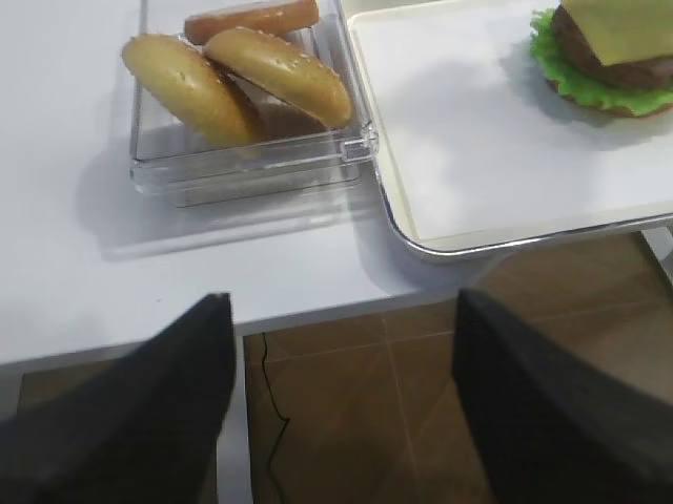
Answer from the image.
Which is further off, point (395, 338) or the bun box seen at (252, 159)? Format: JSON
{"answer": "point (395, 338)"}
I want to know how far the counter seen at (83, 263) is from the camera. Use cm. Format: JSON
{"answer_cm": 31.9}
